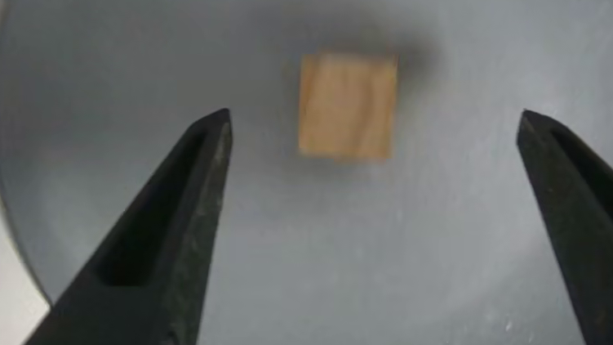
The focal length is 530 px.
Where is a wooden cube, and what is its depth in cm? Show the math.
Pixel: (348, 106)
Endpoints: (344, 160), (349, 54)
Size in the image = √((349 − 344)² + (160 − 54)²) = 106 px
Actual size ≈ 3.2 cm
Depth = focal length × actual size ÷ size in the image = 530 × 3.2 ÷ 106 = 16.0 cm
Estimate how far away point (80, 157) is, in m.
0.186
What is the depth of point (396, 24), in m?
0.176
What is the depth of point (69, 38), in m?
0.176
